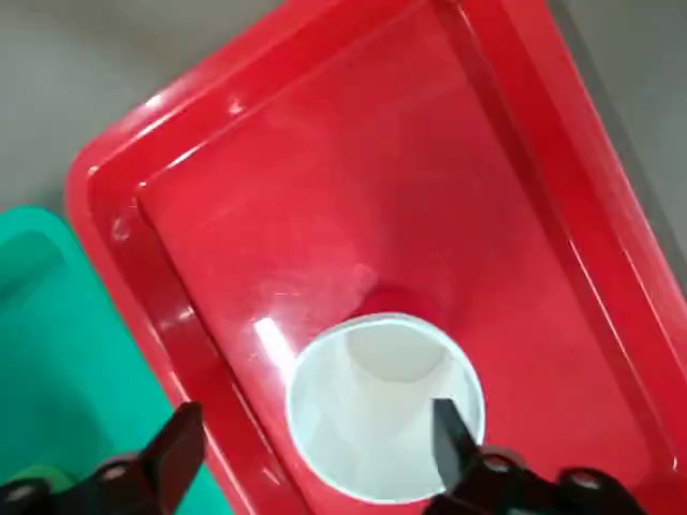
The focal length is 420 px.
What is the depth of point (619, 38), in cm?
19.9
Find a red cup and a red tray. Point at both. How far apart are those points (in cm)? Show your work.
Red cup: at (375, 407), depth ~ 20.5 cm
Red tray: at (515, 323), depth ~ 22.7 cm
Gap across the image ~ 8.7 cm
Depth gap = 22.7 - 20.5 = 2.2 cm
Total distance = sqrt(gap across the image**2 + depth gap**2) = sqrt(8.7**2 + 2.2**2) = 9.0 cm
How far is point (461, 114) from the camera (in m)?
0.215
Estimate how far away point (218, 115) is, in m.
0.228
